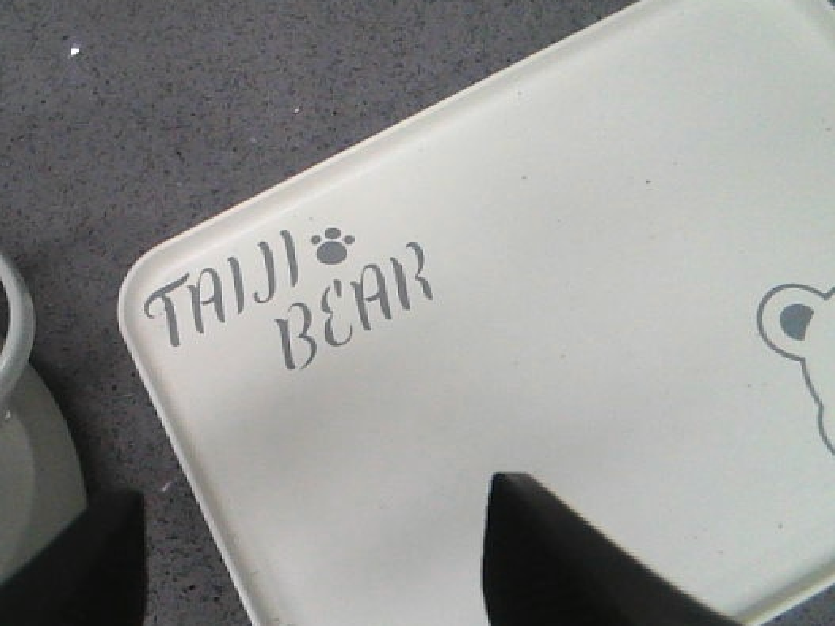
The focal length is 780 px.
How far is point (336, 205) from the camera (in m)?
0.39
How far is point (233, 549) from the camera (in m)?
0.34
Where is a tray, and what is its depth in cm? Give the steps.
Location: (563, 281)
Edge pixels: (435, 106), (669, 577)
Apparent size = √((669 − 435)² + (577 − 106)²) = 526 px
Real size ≈ 24.2 cm
Depth = focal length × real size ÷ apparent size = 780 × 24.2 ÷ 526 = 35.9 cm
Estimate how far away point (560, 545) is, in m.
0.09
